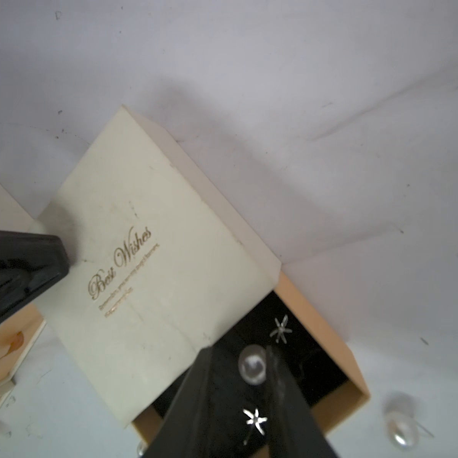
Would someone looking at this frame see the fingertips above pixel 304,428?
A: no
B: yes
B
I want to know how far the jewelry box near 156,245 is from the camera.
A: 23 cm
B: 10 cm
B
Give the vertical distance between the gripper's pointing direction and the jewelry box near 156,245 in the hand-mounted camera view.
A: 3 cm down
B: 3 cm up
B
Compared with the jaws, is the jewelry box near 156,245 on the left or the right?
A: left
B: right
A
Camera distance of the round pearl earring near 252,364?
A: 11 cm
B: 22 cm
A
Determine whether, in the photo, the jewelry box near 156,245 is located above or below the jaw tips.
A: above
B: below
A
